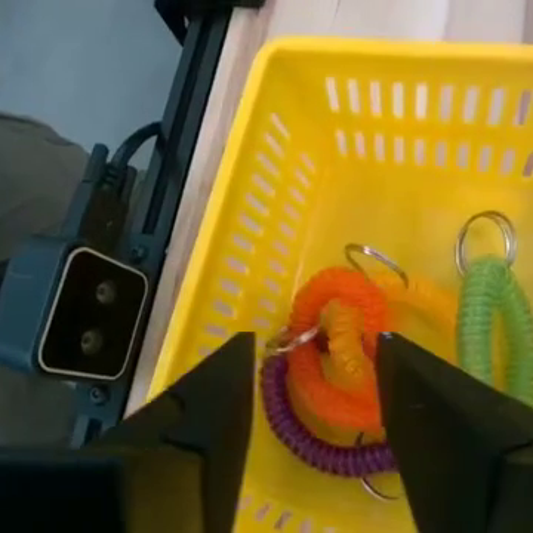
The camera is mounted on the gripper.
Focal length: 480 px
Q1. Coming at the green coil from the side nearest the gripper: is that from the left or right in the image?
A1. left

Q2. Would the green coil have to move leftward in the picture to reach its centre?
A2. yes

